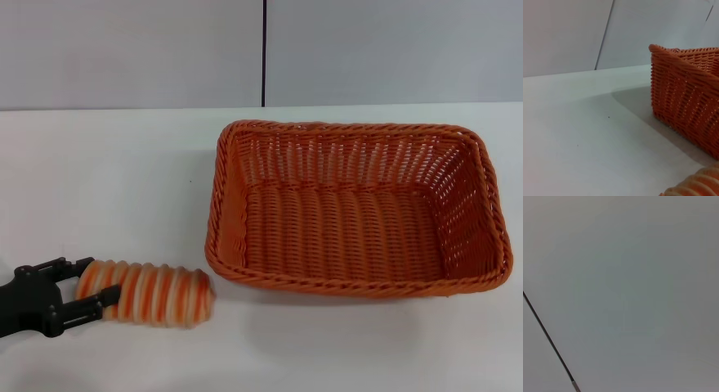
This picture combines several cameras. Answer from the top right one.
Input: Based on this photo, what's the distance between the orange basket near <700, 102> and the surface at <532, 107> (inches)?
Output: Somewhere around 8.9 in.
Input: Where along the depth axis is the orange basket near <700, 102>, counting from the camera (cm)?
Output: The depth is 32.9 cm.
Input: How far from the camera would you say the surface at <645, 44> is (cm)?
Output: The depth is 57.5 cm.
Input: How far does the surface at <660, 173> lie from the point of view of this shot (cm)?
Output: It's 30.7 cm away.
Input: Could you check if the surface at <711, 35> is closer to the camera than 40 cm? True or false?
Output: false
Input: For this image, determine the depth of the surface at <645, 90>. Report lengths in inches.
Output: 19.9 in, roughly.
